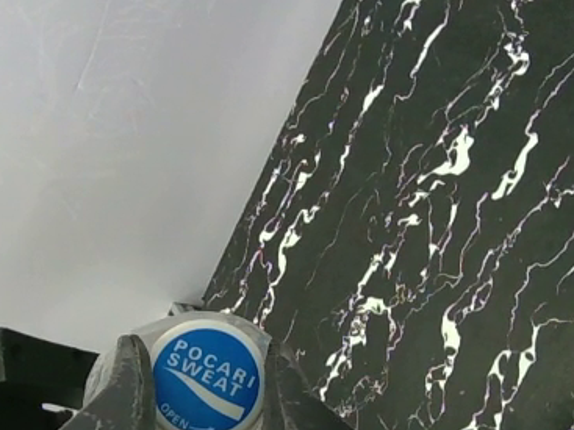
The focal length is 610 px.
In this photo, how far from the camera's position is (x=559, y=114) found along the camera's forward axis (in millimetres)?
446

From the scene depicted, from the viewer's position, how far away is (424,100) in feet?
1.787

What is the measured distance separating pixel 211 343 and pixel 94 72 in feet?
1.781

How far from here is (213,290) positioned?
0.736m

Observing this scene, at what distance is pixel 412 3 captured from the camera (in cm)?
58.4

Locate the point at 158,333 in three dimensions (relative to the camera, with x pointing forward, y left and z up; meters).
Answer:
(0.137, 0.029, -0.027)

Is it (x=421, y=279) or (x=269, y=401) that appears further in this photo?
(x=421, y=279)

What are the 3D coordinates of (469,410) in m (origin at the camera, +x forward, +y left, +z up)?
(0.439, -0.130, -0.140)

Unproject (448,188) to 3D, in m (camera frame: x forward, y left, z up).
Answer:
(0.502, -0.126, 0.020)

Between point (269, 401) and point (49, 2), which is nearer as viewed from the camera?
point (269, 401)

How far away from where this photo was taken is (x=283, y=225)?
2.149 ft

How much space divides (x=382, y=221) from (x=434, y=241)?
60 mm

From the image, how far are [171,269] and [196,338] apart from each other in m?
0.646

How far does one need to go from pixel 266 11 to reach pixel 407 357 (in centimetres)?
39.3

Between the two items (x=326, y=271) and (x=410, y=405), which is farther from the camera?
(x=326, y=271)

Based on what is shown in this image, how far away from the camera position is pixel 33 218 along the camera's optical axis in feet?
2.142

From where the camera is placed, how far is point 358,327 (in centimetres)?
53.9

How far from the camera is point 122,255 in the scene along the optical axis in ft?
2.381

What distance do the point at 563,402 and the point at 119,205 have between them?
0.493m

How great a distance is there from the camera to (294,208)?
0.647 metres

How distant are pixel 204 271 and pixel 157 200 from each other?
12.5 centimetres

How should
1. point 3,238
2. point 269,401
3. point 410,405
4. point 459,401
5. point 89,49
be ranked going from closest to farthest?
point 269,401
point 459,401
point 410,405
point 89,49
point 3,238

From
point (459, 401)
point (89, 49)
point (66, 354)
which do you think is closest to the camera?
point (66, 354)
